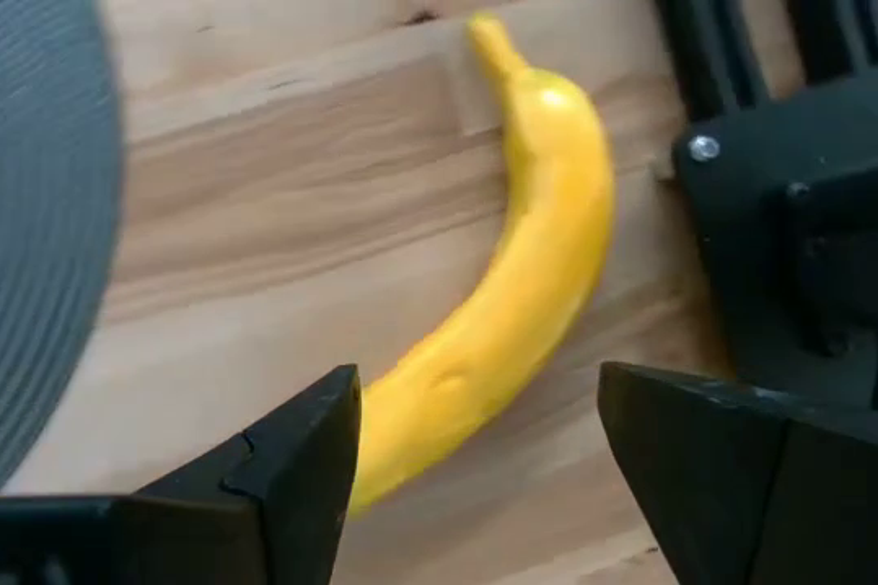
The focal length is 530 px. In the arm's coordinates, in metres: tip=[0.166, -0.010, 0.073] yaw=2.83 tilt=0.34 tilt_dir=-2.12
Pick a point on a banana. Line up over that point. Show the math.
Banana: pixel (453, 382)
Going straight down, the gripper lands at: (453, 349)
Gap right in the image ≈ 0.000 m
Gap up in the image ≈ -0.009 m
Image right, in the arm's axes = (cos(yaw), sin(yaw)) = (cos(2.83), sin(2.83)) = (-0.952, 0.307)
Image up, in the arm's axes = (-sin(yaw), cos(yaw)) = (-0.307, -0.952)
Move = gap right * image right + gap up * image up = 0.000 * (-0.952, 0.307) + (-0.009) * (-0.307, -0.952) = (0.003, 0.009) m
New position = tip + move = (0.166, -0.010) + (0.003, 0.009) = (0.169, -0.001) m
Distance to move = sqrt(0.003^2 + 0.009^2) = 0.009 m
Lined up already (within 0.02 m)? 0.009 < 0.02, so yes
